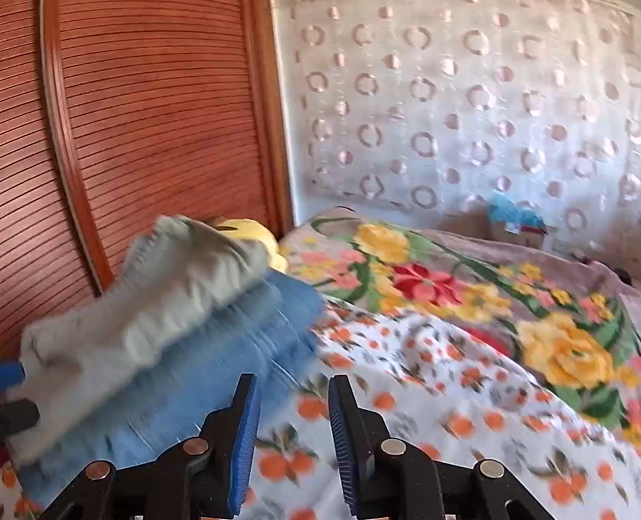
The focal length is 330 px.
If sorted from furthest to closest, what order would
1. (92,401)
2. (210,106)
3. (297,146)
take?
(297,146)
(210,106)
(92,401)

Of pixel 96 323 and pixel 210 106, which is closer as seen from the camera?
pixel 96 323

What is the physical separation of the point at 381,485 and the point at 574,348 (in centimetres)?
88.0

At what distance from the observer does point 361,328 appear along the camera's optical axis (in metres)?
0.659

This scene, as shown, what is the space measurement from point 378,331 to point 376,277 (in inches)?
12.67

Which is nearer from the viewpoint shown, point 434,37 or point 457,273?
point 457,273

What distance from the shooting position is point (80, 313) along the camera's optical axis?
0.719ft

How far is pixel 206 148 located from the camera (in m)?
0.908

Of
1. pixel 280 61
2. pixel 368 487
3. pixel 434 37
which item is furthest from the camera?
pixel 280 61

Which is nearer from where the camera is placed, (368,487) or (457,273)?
(368,487)

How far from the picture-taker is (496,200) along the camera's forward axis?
1.671 meters

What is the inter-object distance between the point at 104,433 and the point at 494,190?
1958mm

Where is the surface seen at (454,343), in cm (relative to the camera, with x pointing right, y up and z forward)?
(28.4, -16.6, 63.7)

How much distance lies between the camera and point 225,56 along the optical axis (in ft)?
2.874

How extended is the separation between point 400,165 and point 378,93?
1.476 ft

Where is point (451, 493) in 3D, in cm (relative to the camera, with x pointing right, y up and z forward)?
(3.5, -5.7, 6.4)

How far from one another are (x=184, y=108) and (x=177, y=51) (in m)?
0.177

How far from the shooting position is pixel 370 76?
5.547 ft

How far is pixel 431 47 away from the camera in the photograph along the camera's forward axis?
1454 mm

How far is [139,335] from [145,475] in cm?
12.2

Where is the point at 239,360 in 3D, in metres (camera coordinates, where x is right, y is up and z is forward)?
(-0.057, -0.070, 0.219)

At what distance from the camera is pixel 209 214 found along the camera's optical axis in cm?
96.5

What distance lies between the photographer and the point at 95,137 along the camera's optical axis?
1.925 feet
